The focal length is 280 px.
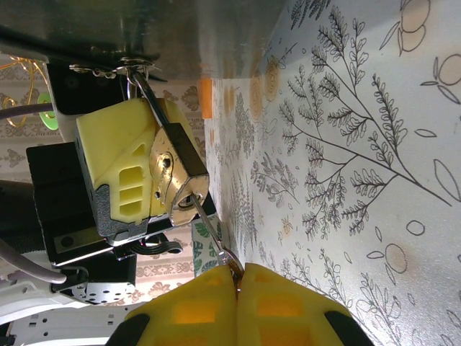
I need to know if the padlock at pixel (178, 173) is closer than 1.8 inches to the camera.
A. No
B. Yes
A
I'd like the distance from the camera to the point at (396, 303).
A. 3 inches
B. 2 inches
A
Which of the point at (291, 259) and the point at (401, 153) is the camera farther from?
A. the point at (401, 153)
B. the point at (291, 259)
B
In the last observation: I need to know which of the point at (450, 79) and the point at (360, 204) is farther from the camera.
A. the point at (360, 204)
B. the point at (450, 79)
A
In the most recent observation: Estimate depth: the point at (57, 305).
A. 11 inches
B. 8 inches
A
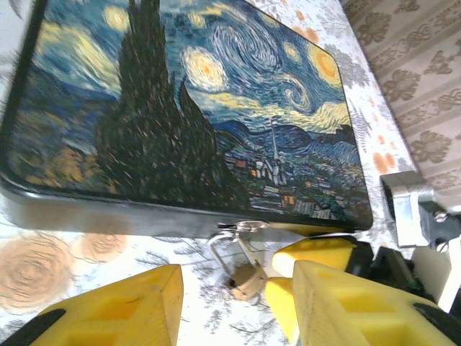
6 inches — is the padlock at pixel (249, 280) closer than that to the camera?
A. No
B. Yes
A
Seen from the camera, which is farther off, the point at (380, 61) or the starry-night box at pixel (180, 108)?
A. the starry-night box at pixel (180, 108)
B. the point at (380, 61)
B
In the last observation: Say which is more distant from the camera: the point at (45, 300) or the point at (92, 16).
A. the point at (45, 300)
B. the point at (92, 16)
A
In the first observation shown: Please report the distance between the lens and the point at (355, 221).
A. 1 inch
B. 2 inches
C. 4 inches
C
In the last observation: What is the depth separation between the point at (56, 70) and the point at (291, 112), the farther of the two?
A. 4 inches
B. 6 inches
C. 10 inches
A
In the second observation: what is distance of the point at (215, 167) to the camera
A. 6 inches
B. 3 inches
A
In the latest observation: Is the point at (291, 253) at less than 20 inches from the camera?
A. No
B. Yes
B
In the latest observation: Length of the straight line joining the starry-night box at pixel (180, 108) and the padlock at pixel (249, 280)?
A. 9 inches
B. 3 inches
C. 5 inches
C
